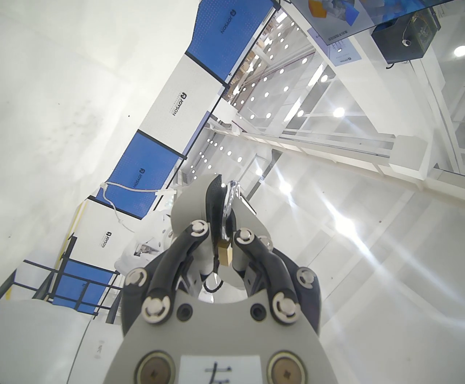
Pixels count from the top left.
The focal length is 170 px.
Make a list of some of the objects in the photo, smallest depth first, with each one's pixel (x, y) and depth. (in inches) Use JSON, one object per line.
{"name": "display screen", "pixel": [223, 29], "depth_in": 97.9}
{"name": "display screen", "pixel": [146, 163], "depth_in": 120.1}
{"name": "display screen", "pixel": [71, 288], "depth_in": 120.3}

